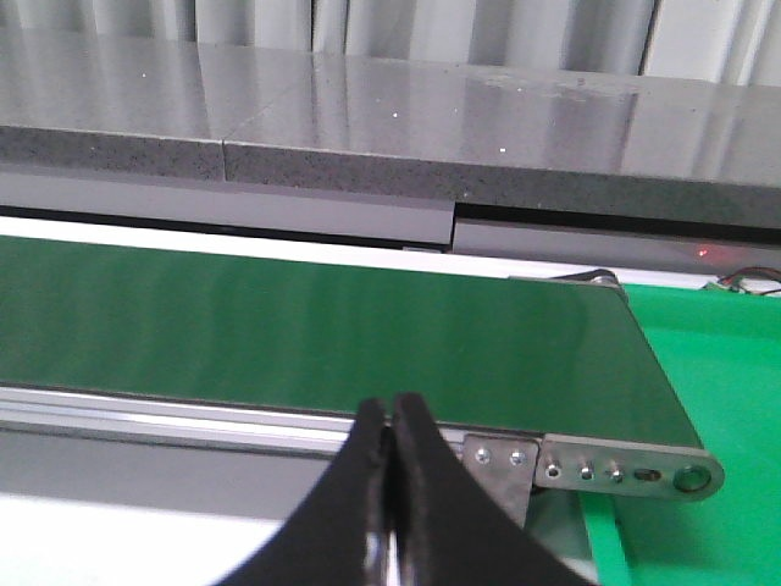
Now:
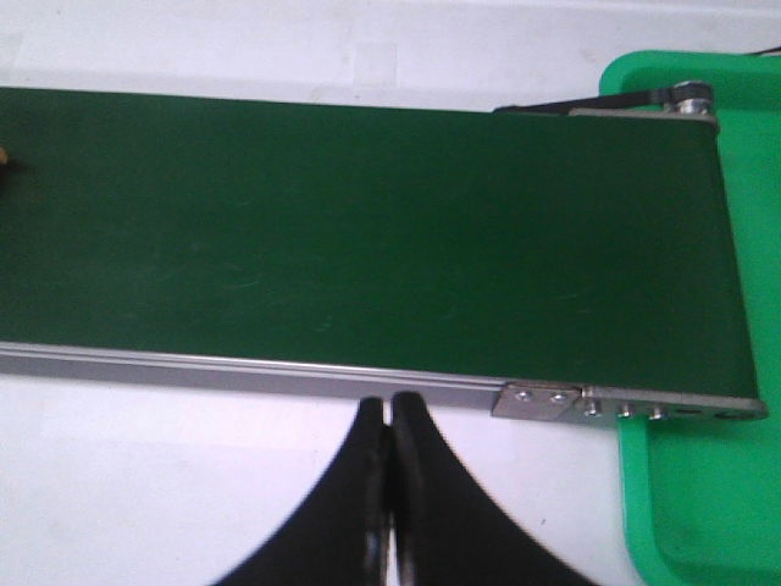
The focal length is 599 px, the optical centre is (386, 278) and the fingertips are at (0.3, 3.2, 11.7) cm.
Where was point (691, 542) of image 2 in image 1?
out of view
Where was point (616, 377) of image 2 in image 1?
[570, 430]
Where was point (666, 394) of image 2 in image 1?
[620, 442]
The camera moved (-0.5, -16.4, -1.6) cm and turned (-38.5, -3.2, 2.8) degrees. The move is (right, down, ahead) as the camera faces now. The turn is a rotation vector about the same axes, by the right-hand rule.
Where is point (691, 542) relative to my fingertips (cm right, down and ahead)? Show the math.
Same point in image 1: out of view, so can't triangulate
Estimated depth ≈ 30.3 cm
Right of the camera ≈ 15.2 cm
Down from the camera ≈ 13.2 cm
Offset = (right, down, depth) − fingertips = (15.2, 13.2, 30.3) − (0.3, 3.2, 11.7) = (14.9, 10.0, 18.6) cm
Would the fingertips close on that exact spot? no
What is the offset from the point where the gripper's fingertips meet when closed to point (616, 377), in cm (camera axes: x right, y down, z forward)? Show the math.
Same point in image 1: (570, 430)
Lens distortion: small
Without the rotation = (570, 430) rotated by (38.5, 3.2, -2.8) degrees = (620, -5)
Shift in y = -5 − 377 = -382 px
Pixels from centre = -5 − 278 = -283 px
Depth = (focal length × move down − pixels from centre × move ahead) ÷ shift = (599 × (-16.4) − (-283) × (-1.6)) ÷ (-382) = (-9823.6 − 452.8) ÷ (-382) = -10276.4 ÷ (-382) = 26.9 cm
Right of the camera = (x − centre x) × depth ÷ focal length = (616 − 386) × 26.9 ÷ 599 = 10.3 cm
Down from the camera = (y − centre y) × depth ÷ focal length = (377 − 278) × 26.9 ÷ 599 = 4.4 cm
Offset = (right, down, depth) − fingertips = (10.3, 4.4, 26.9) − (0.3, 3.2, 11.7) = (10.0, 1.2, 15.2) cm
Would the fingertips close on that exact spot? no
